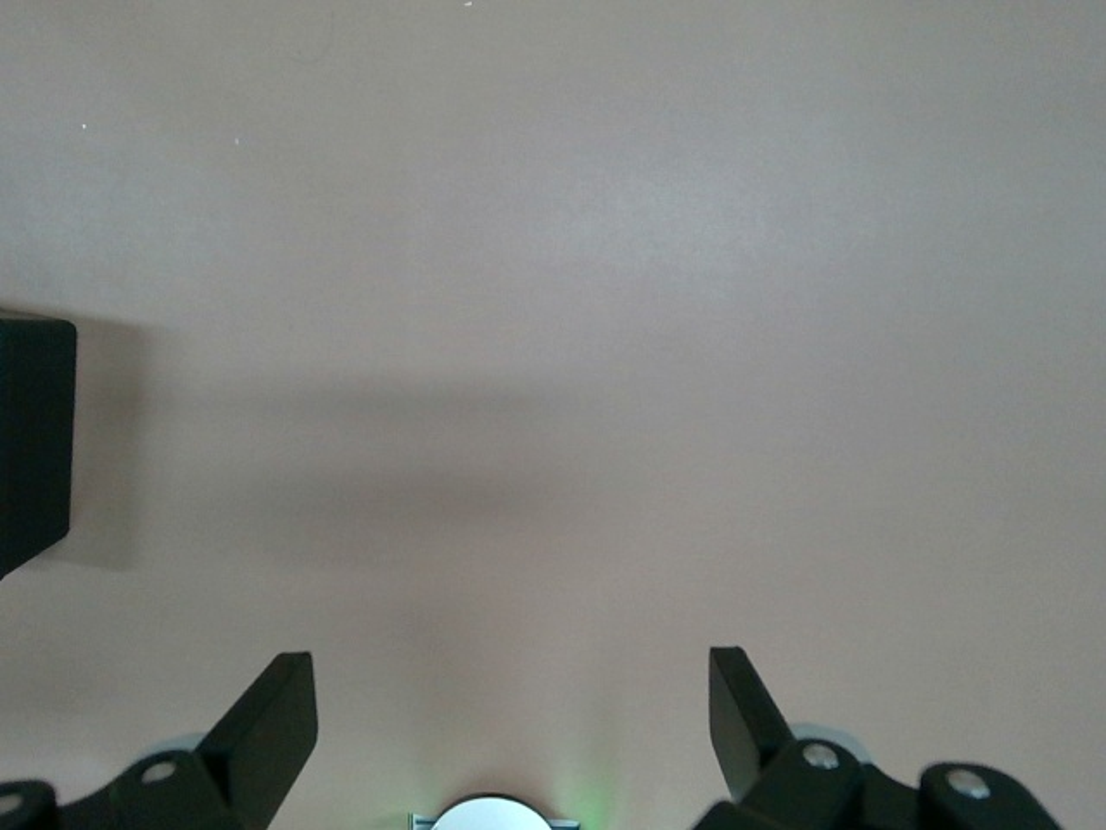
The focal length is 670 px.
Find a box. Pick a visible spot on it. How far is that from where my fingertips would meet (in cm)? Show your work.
Where the fingertips would meet: at (513, 661), depth ≈ 16.4 cm
Box: at (35, 433), depth ≈ 60.1 cm
Forward = object depth - fingertip depth = 60.1 - 16.4 = 43.7 cm
Right of the fingertips ≈ -46.3 cm
Down from the fingertips ≈ -4.6 cm
Total distance = sqrt(forward^2 + right^2 + down^2) = sqrt(43.7^2 + (-46.3)^2 + (-4.6)^2) = 63.8 cm
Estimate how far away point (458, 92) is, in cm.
59.5
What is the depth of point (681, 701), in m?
0.698
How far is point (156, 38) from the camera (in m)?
0.593
